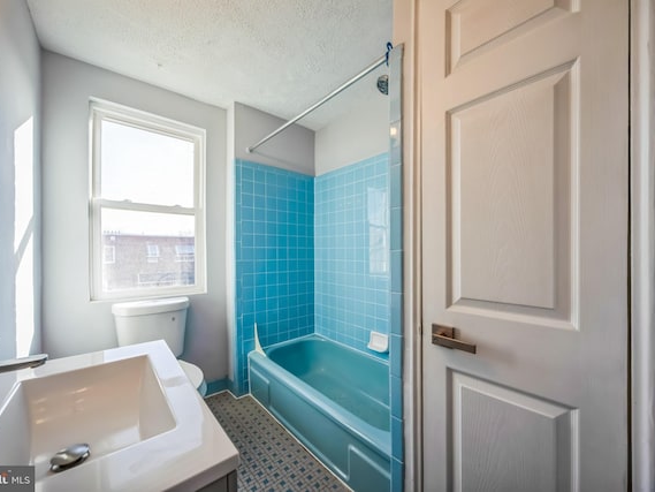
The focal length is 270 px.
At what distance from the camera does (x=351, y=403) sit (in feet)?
6.62

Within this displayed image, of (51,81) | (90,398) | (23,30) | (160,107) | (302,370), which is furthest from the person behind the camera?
(302,370)

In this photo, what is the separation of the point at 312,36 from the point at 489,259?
4.96 ft

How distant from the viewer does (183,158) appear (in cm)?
211

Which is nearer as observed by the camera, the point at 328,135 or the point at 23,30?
the point at 23,30

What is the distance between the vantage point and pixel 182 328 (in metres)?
1.86

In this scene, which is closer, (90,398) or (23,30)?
(90,398)

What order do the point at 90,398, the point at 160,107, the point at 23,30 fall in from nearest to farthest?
the point at 90,398 < the point at 23,30 < the point at 160,107

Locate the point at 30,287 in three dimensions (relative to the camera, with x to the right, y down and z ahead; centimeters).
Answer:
(-145, 20, 127)

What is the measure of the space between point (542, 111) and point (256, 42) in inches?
59.4

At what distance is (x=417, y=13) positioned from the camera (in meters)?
0.97

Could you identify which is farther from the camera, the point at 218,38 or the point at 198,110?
the point at 198,110

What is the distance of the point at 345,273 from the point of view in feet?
7.74

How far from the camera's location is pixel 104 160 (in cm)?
178

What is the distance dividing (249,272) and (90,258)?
102 centimetres

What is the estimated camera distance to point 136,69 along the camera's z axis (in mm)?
1721

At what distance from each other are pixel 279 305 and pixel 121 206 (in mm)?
1395

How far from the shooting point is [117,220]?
1.82 metres

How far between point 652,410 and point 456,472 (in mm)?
570

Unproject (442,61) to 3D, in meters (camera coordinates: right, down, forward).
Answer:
(0.38, -0.62, 0.90)

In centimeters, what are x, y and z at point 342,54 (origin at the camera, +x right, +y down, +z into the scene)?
(9, -118, 164)

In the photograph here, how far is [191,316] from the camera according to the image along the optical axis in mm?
2057

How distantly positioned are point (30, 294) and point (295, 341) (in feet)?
5.74
